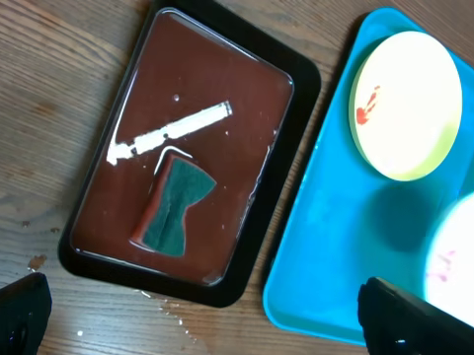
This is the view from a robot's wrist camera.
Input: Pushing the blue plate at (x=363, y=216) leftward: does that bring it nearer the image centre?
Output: Yes
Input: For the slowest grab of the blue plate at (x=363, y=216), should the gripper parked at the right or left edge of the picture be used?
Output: Left
